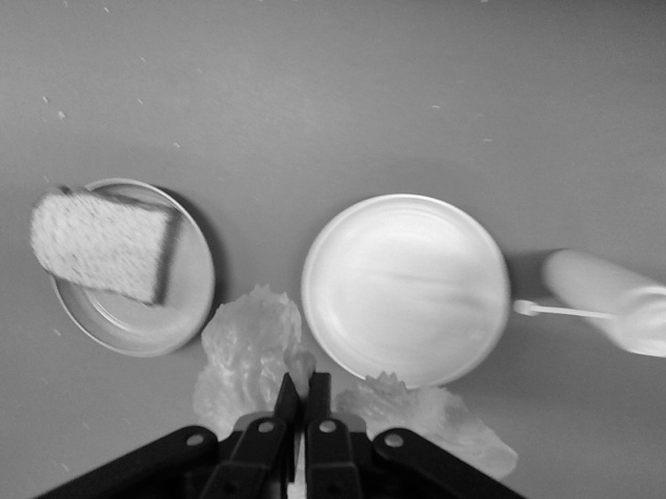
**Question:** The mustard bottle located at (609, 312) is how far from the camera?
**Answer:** 26.9 cm

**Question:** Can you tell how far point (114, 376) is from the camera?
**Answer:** 49.9 cm

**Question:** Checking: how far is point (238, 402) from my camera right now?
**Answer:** 16.0 cm

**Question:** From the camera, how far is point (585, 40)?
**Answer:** 35.6 cm

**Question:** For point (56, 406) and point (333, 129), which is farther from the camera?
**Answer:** point (56, 406)

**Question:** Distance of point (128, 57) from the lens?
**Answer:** 42.5 cm

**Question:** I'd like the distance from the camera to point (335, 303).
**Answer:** 42.7 cm

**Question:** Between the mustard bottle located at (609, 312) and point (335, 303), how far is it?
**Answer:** 24.3 cm

